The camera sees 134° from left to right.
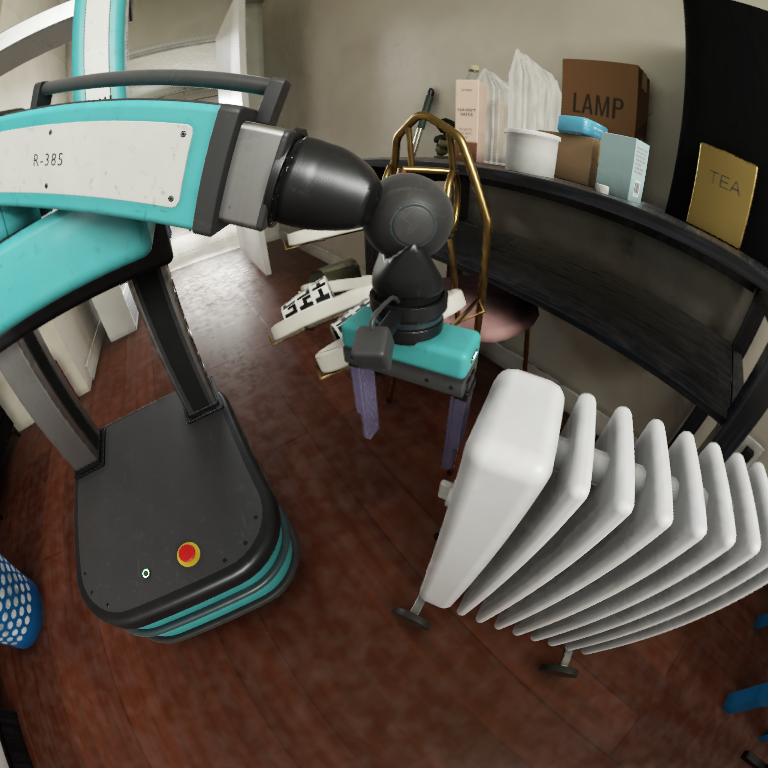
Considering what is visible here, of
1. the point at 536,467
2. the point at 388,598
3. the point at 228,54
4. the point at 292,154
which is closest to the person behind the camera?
the point at 292,154

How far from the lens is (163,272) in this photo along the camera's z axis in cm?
48.5

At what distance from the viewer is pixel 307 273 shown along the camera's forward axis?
203.0cm

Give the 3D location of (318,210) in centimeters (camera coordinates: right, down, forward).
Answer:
(-4.5, -11.9, 20.0)

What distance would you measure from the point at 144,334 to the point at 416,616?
76.29 inches

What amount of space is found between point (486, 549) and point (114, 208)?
463mm

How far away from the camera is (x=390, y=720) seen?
16.07 inches

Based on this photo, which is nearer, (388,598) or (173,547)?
(173,547)

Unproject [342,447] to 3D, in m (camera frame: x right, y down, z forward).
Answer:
(-0.124, 0.190, 0.967)

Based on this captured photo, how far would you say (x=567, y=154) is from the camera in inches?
18.84

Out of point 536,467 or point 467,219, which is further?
point 467,219

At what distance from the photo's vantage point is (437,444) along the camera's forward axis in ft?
3.179

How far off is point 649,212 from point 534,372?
858mm

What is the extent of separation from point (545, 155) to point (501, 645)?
0.974 meters

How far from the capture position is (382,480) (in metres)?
0.877

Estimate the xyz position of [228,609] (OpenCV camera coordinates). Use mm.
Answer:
(-310, 449, 495)

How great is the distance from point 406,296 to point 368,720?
0.759m

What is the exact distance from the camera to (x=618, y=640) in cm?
33.3

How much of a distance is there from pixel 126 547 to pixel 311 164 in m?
0.676

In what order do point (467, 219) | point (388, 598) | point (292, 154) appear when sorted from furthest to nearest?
point (467, 219), point (388, 598), point (292, 154)

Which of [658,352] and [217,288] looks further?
[217,288]

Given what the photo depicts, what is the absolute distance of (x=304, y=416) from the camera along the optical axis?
41.95 inches

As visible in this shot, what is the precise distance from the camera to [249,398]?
1135 mm
